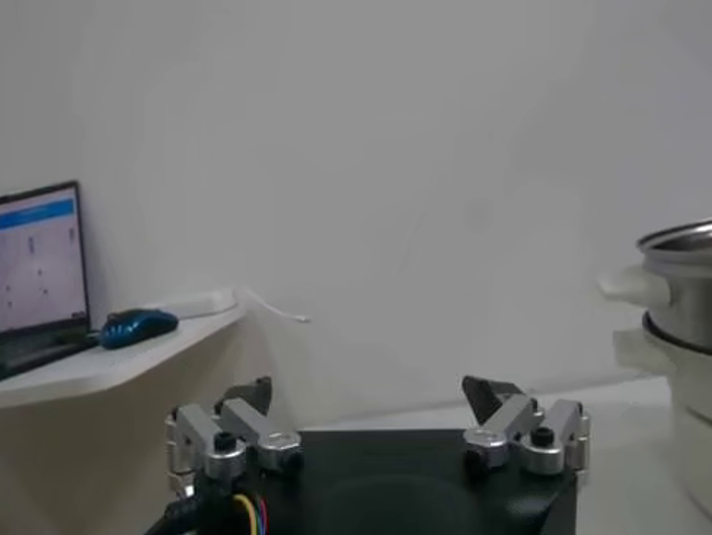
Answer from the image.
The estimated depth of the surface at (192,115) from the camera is 72.9 centimeters.
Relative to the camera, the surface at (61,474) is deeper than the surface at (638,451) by 31.8 centimeters.
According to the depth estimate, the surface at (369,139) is 69.8 centimeters from the camera.
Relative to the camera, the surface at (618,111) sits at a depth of 65.1 centimeters.
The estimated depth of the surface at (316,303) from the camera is 73.2 centimeters.
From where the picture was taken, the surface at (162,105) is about 73.4 centimeters away.
